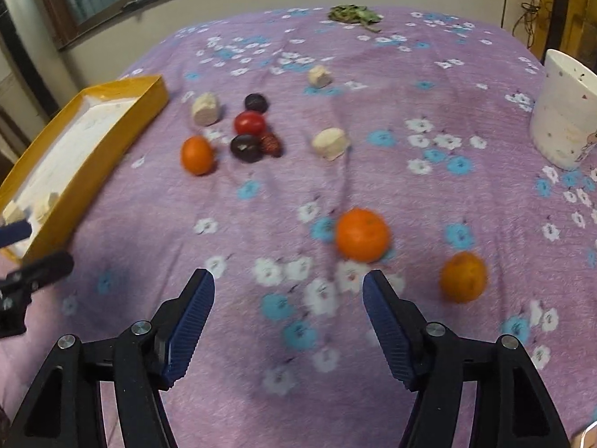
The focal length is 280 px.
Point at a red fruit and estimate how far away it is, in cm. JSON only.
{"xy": [248, 122], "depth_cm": 24.7}
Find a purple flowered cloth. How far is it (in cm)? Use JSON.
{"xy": [288, 393], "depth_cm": 12.9}
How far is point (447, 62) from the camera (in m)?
0.318
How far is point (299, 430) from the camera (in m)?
0.114
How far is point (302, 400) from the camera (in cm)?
12.5
